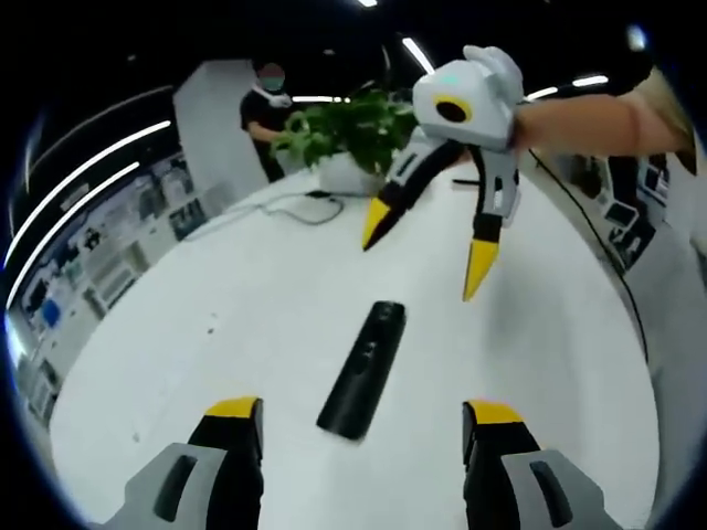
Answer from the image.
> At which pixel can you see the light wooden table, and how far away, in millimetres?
I don't see any light wooden table in this image.
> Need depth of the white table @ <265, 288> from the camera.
340 millimetres
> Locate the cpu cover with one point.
I don't see any cpu cover in this image.
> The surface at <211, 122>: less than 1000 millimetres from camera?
No
